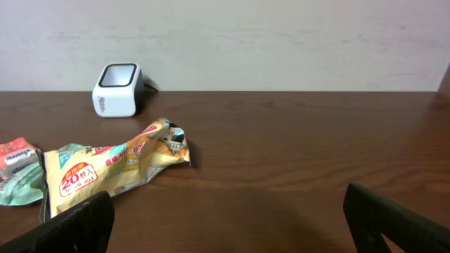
Which way — right or left — should the gripper move to back off from the teal packet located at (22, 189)?
Right

From the camera's perspective, does the snack bag located at (86, 169) sit right or left of the hand?
Left

do the fingertips overshoot the teal packet when the gripper goes 30 centimeters forward? True or false?
True

